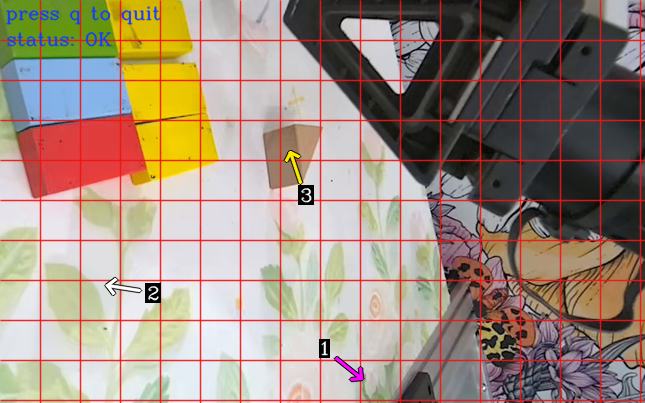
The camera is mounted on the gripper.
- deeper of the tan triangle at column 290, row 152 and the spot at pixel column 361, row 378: The spot at pixel column 361, row 378
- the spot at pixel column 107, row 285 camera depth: 235 millimeters
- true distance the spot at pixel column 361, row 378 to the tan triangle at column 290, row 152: 213 millimeters
